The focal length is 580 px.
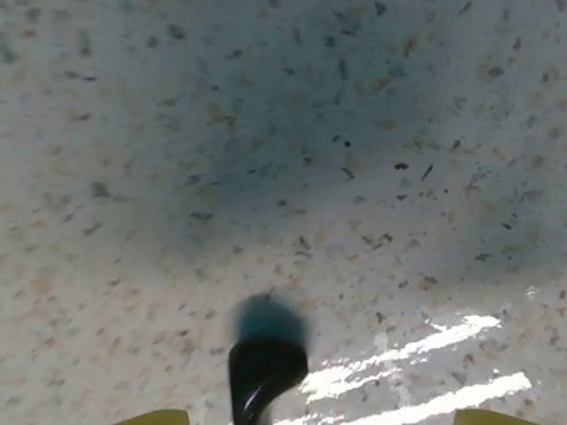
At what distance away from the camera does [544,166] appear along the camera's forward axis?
4.11 inches

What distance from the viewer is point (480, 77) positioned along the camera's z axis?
0.334 feet

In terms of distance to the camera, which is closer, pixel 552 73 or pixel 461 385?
pixel 552 73

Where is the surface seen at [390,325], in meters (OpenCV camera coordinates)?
(0.022, 0.023, 0.118)

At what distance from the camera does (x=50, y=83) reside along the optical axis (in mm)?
114

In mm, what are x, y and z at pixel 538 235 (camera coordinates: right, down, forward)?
(49, 4, 108)

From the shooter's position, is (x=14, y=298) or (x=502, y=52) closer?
(x=502, y=52)

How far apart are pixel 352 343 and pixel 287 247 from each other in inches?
0.98

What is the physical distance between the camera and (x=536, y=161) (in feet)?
0.342

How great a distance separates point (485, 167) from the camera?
4.18 inches

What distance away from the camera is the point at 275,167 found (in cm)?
11.2

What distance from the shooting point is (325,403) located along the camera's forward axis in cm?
12.6

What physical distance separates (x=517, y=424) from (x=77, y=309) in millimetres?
92

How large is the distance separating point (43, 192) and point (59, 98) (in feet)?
0.066

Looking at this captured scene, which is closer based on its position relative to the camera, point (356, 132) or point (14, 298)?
point (356, 132)

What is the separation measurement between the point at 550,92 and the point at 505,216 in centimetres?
2.4

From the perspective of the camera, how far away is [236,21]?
0.105 m

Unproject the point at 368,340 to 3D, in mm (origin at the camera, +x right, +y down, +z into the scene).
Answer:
(18, 27, 120)

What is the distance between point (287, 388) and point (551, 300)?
5.6cm

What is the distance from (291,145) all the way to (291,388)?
0.054 metres

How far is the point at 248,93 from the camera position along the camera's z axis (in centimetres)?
10.9
